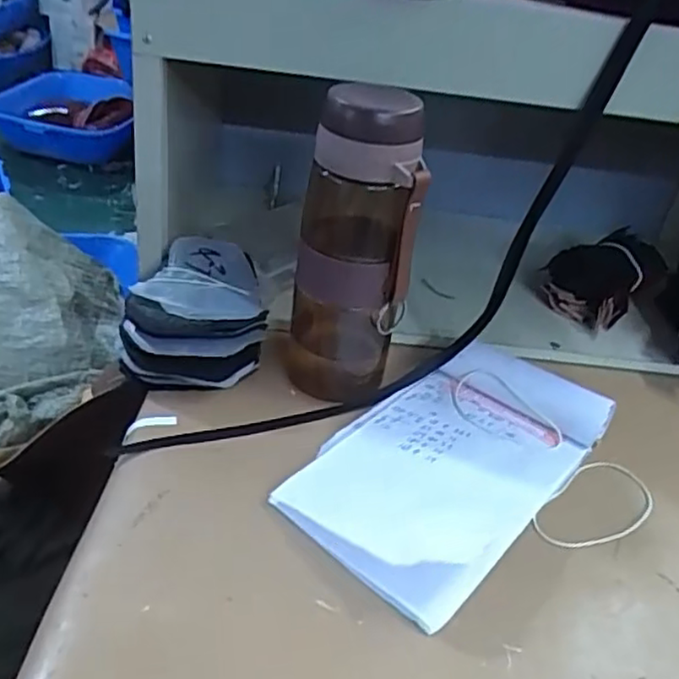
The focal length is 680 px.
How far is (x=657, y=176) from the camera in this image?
2.385 ft

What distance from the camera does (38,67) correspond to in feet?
6.77

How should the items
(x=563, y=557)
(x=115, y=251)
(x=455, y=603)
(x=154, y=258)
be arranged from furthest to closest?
(x=115, y=251) > (x=154, y=258) > (x=563, y=557) > (x=455, y=603)

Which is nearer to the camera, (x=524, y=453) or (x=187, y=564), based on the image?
(x=187, y=564)

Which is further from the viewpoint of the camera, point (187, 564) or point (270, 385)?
point (270, 385)

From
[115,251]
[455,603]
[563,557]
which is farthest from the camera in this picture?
[115,251]

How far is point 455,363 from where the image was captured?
519mm

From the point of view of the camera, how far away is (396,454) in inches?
17.78

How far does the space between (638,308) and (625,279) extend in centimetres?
3.7

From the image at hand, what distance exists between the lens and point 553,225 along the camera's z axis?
773 millimetres

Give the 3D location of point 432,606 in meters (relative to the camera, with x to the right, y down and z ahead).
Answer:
(0.050, 0.144, 0.364)

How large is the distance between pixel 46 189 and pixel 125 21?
60.3 centimetres

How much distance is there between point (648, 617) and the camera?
1.270 feet

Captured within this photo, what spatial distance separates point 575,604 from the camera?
1.279 feet

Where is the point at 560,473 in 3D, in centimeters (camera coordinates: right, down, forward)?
(14.7, 8.9, 45.1)

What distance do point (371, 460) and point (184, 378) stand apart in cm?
14.2

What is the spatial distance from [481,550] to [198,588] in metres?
0.16

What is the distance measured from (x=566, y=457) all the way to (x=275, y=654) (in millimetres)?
237

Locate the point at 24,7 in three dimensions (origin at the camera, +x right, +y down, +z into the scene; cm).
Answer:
(-85.2, -89.7, 183.0)

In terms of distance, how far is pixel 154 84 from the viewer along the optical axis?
435 millimetres

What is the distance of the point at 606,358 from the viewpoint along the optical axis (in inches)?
22.81

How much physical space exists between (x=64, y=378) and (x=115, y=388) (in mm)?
279

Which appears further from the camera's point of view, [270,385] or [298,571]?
[270,385]
